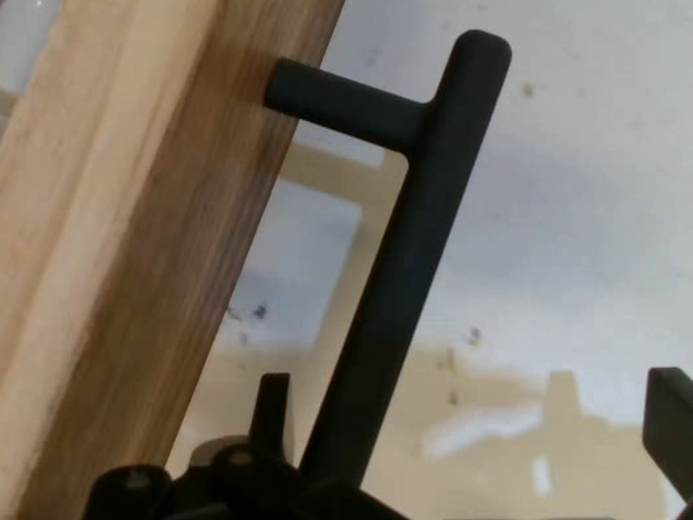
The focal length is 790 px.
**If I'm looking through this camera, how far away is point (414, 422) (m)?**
0.251

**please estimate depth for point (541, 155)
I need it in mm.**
264

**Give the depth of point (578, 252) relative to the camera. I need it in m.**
0.258

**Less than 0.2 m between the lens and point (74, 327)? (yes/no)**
yes

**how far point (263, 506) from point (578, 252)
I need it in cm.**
17.2

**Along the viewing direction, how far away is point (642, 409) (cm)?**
24.8

